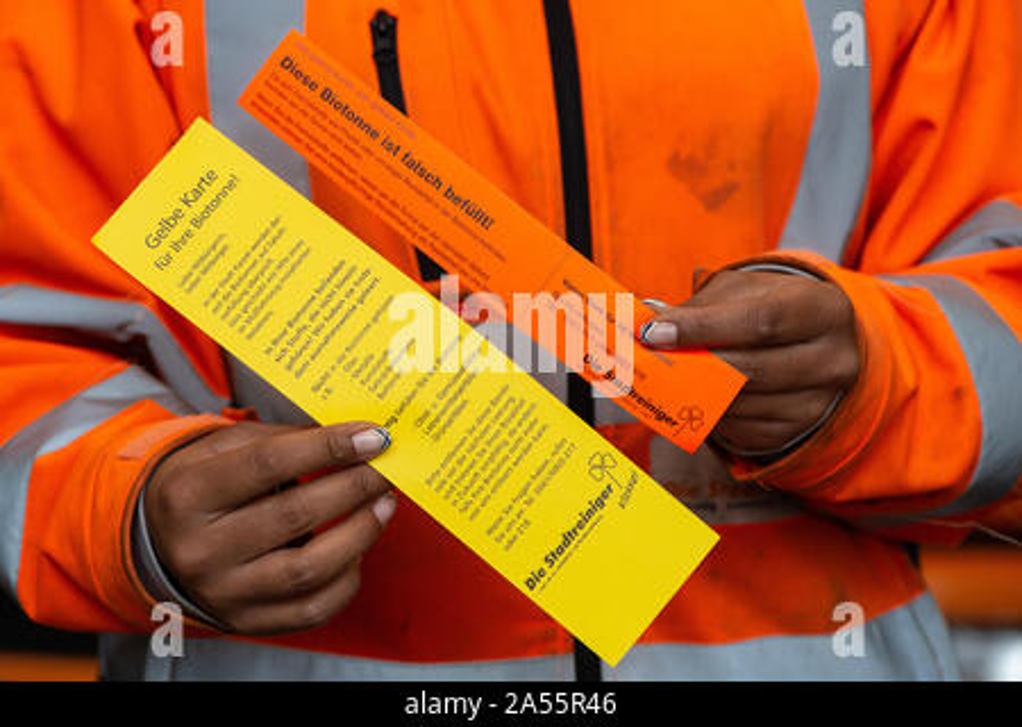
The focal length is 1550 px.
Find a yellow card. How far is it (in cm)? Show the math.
Location: (382, 380)
Opposite edges: (151, 176), (668, 598)
Apparent size = √((668 − 151)² + (598 − 176)²) = 667 px
Actual size ≈ 29.2 cm
Distance from the camera = focal length × actual size ÷ apparent size = 1550 × 29.2 ÷ 667 = 67.9 cm
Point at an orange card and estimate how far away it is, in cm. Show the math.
Location: (487, 241)
Opposite edges: (264, 64), (714, 423)
Apparent size = √((714 − 264)² + (423 − 64)²) = 576 px
Actual size ≈ 25.6 cm
Distance from the camera = focal length × actual size ÷ apparent size = 1550 × 25.6 ÷ 576 = 68.9 cm
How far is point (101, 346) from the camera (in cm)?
81.8
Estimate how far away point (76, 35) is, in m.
0.769
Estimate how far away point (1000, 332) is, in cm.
75.7
